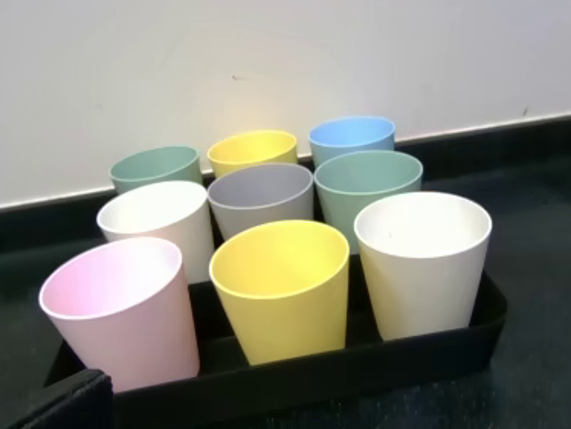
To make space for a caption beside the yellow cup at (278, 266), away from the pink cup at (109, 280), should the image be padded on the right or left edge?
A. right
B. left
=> A.
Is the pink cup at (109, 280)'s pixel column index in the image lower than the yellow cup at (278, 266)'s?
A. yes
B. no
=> A.
